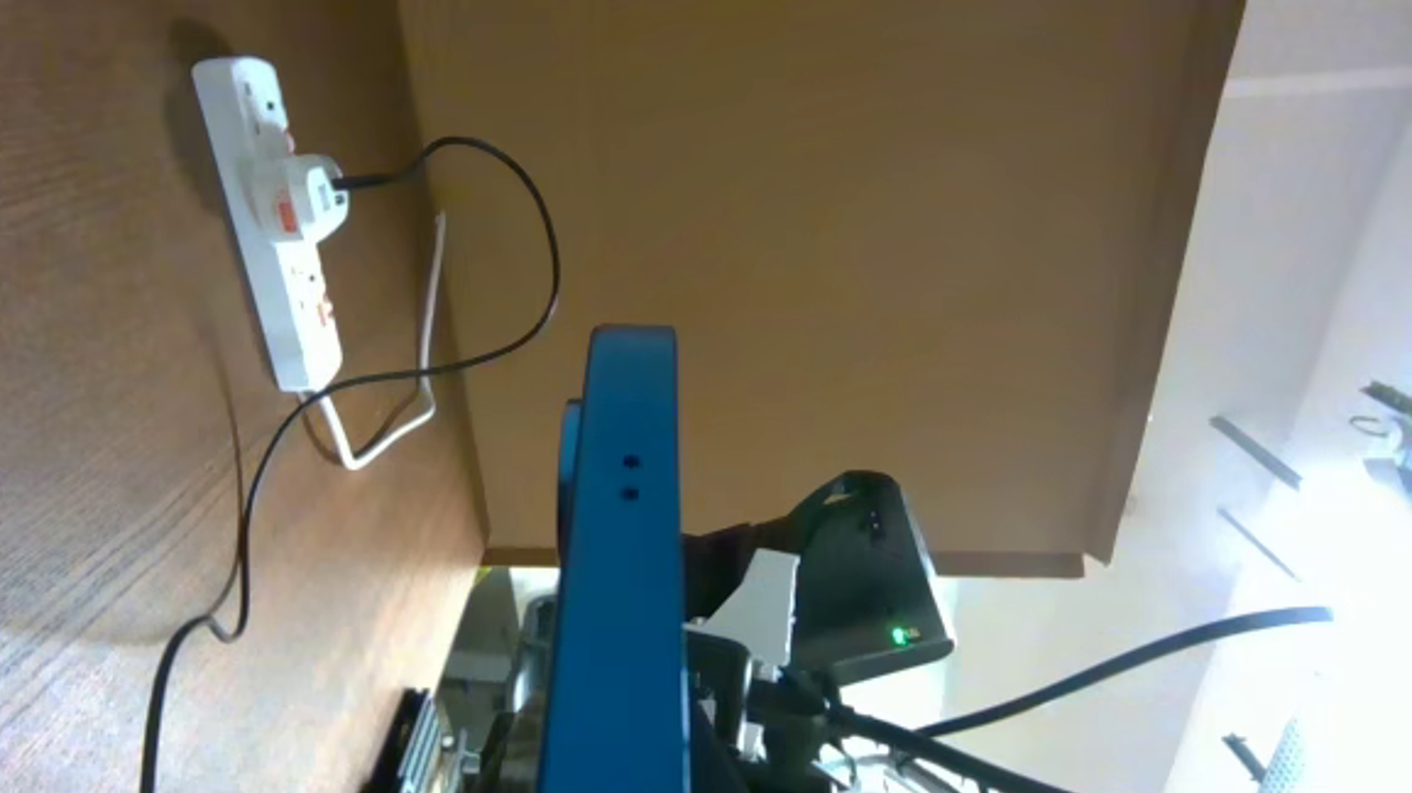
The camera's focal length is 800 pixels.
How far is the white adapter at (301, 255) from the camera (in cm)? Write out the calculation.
True span: about 20.6 cm
Endpoints: (249, 56), (333, 376)
Apparent span = sqrt((333 - 249)^2 + (376 - 56)^2) = 331 px
Distance = focal length * true span / apparent span = 800 * 20.6 / 331 = 49.8 cm
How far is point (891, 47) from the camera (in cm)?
75.3
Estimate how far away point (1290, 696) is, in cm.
260.9
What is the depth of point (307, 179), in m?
0.469
